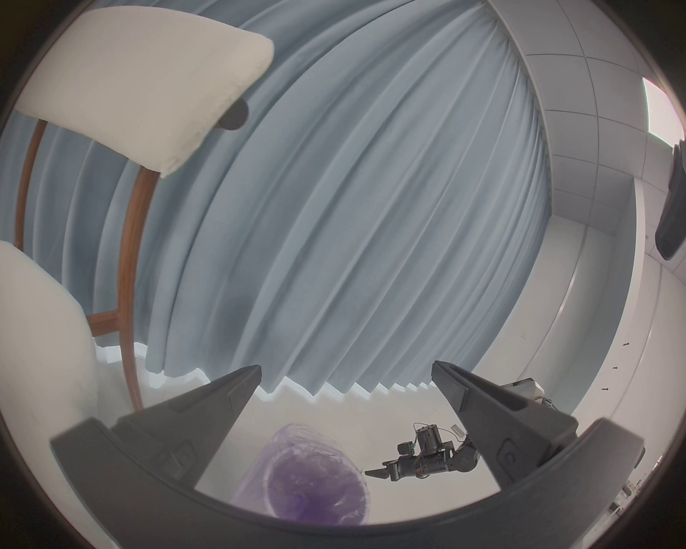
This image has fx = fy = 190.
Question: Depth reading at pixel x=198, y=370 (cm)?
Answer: 50.3

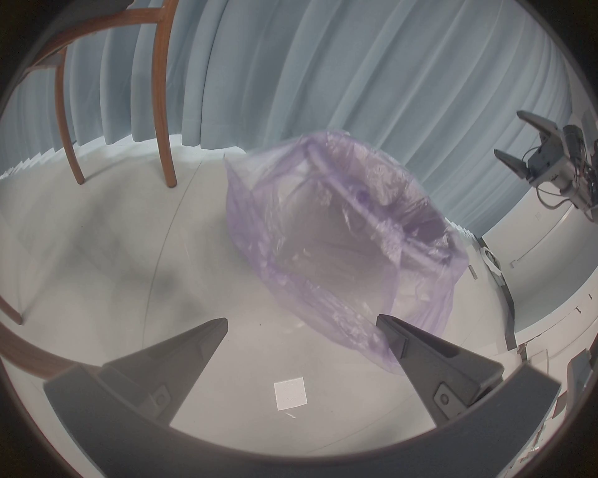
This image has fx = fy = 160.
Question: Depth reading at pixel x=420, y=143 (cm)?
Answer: 49.6

